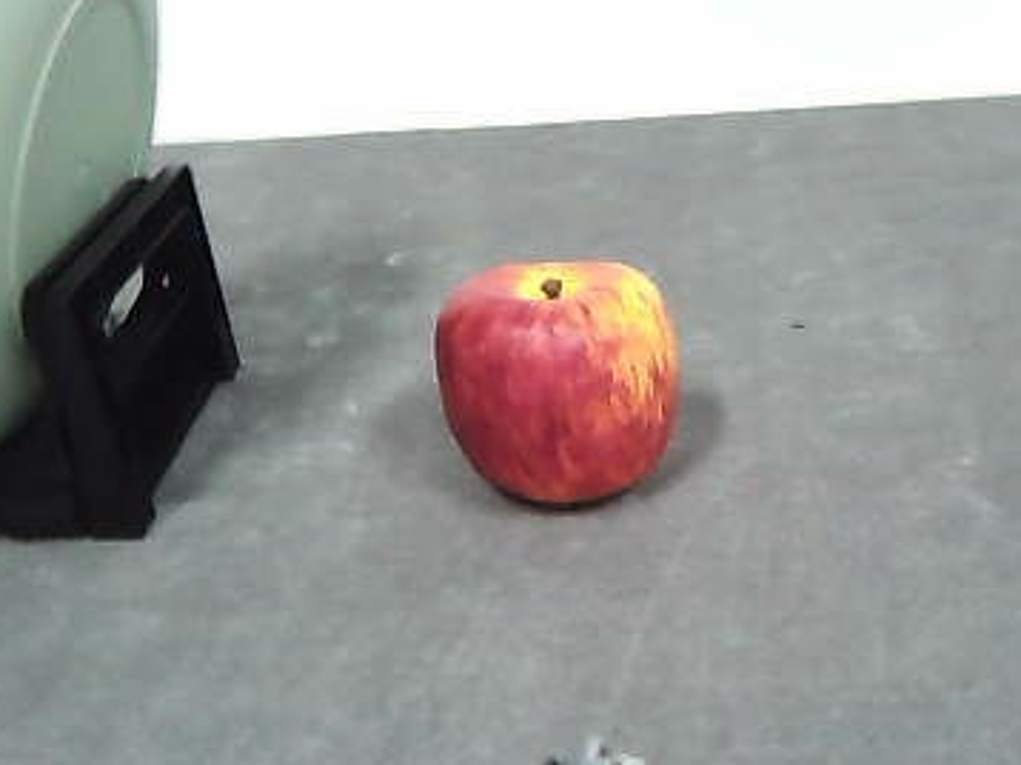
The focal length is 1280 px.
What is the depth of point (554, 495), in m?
0.38
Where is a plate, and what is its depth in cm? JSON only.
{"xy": [1, 92], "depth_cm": 32.2}
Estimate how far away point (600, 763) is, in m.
0.12
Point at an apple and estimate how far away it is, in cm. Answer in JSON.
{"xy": [554, 349], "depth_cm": 35.7}
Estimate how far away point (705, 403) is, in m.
0.44
